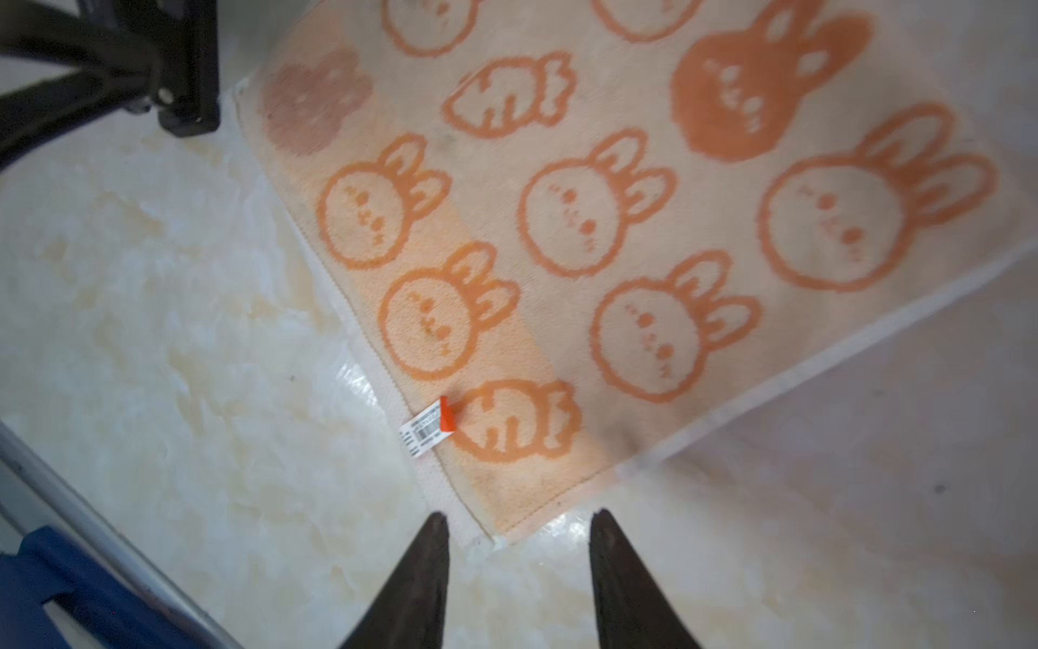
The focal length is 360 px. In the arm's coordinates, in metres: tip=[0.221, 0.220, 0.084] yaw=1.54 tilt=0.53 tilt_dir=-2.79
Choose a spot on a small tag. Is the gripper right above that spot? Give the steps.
Small tag: at (430, 426)
Going straight down, the gripper lands at: (547, 446)
Offset right in the picture: about -0.057 m
Offset up in the picture: about 0.005 m
Picture right, in the arm's axes = (cos(yaw), sin(yaw)) = (cos(1.54), sin(1.54)) = (0.031, 1.000)
Picture up, in the arm's axes = (-sin(yaw), cos(yaw)) = (-1.000, 0.031)
Move = offset right * picture right + offset up * picture up = -0.057 * (0.031, 1.000) + 0.005 * (-1.000, 0.031) = (-0.007, -0.057) m
Target = tip + move = (0.221, 0.220) + (-0.007, -0.057) = (0.214, 0.163) m
Distance to move = sqrt((-0.007)^2 + (-0.057)^2) = 0.057 m
Lined up (within 0.02 m)? 0.057 >= 0.02, so no
